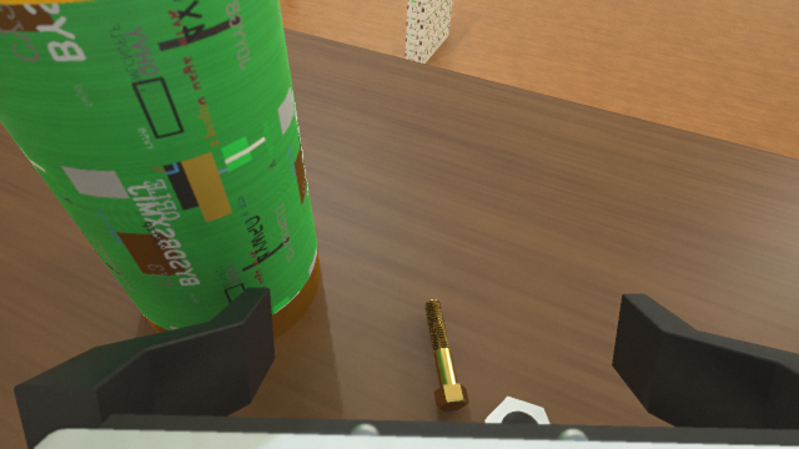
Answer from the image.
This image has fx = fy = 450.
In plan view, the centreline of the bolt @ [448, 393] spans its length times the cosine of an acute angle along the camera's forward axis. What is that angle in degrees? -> 9
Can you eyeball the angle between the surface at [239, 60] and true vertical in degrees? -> 0
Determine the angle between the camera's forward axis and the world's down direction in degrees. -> 42
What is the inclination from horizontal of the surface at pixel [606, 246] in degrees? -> 0
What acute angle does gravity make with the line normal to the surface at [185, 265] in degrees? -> 90
